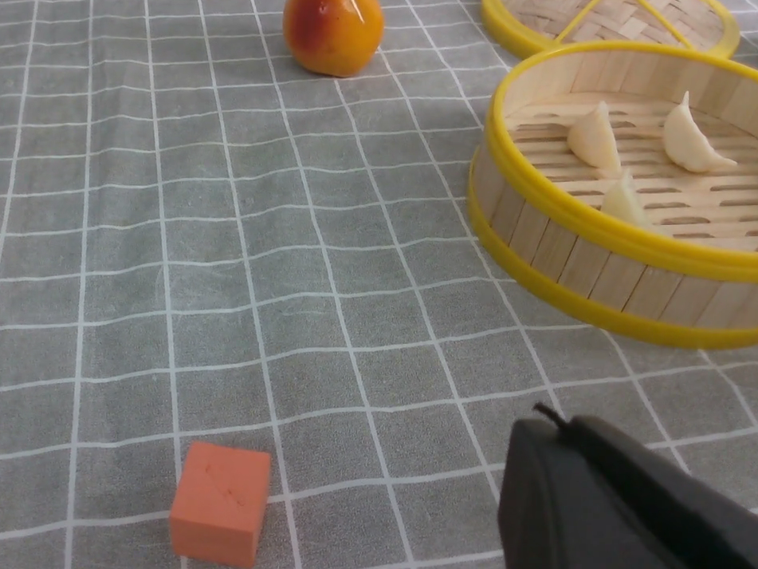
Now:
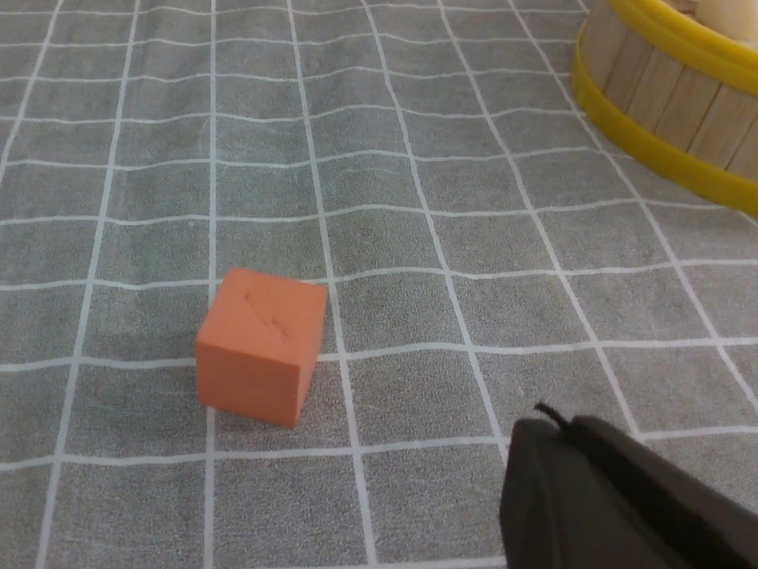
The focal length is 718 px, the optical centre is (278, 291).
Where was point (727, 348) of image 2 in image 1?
hidden
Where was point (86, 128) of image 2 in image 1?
[55, 284]
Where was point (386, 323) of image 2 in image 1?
[321, 462]
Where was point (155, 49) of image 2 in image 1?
[109, 196]
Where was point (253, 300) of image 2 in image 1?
[213, 473]
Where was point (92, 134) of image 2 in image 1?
[62, 291]
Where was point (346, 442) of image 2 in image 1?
out of view
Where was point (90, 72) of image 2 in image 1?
[53, 223]
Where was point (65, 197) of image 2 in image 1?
[45, 359]
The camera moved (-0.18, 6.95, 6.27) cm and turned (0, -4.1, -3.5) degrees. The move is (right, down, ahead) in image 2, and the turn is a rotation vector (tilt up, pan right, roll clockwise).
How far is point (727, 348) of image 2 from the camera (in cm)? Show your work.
Match in image 1: hidden, so can't triangulate
Estimated depth ~ 27.2 cm
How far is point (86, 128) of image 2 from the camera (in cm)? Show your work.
Match in image 1: (55, 284)
Lens distortion: small
Without the rotation = (55, 284) rotated by (0, 4.1, 3.5) degrees = (111, 272)
Shift in y = 272 - 128 = 144 px
Pixels from centre = 272 - 291 = -19 px
Depth = (focal length * move down - pixels from centre * move ahead) / shift = (718 * 6.95 - (-19) * 6.27) / 144 = (4990.1 - (-119.13)) / 144 = 5109.23 / 144 = 35.5 cm
